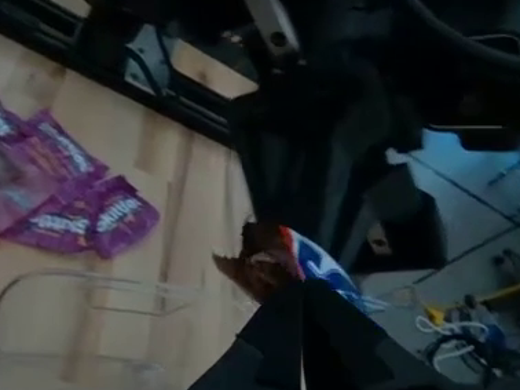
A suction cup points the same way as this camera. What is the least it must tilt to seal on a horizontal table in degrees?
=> 53
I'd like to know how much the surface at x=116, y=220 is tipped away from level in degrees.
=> 9
